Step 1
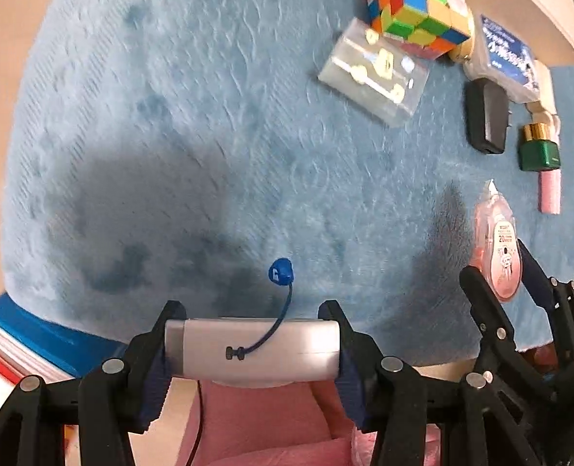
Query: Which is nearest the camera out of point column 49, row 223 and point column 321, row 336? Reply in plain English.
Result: Measured from the camera, the closer of point column 49, row 223 and point column 321, row 336 is point column 321, row 336.
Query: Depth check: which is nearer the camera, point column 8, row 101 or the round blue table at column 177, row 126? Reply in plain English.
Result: Measured from the camera, the closer of point column 8, row 101 and the round blue table at column 177, row 126 is the round blue table at column 177, row 126.
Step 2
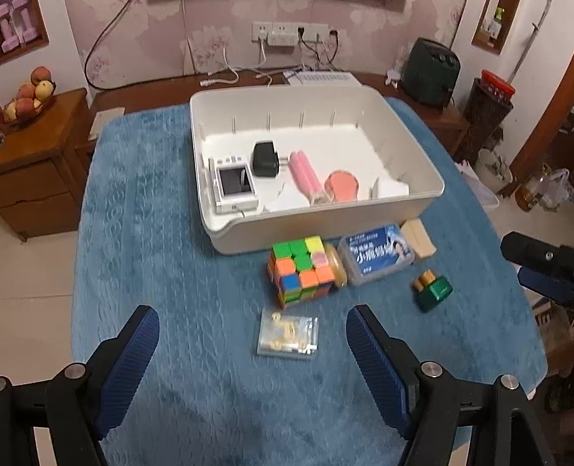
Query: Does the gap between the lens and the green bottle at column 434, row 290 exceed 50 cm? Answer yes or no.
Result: no
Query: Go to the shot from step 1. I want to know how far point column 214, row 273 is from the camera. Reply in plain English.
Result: Along the camera's viewing axis, point column 214, row 273 is 18.3 cm out.
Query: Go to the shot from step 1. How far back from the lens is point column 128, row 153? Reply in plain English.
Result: The distance between the lens and point column 128, row 153 is 16.4 cm.
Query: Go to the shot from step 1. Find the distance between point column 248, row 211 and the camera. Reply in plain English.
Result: Relative to the camera, point column 248, row 211 sits at a depth of 17.7 cm.
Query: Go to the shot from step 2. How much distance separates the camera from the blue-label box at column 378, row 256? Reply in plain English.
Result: The depth of the blue-label box at column 378, row 256 is 34.2 cm.
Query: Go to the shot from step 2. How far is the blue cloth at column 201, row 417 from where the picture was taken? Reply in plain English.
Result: The estimated depth of the blue cloth at column 201, row 417 from the camera is 25.0 cm.
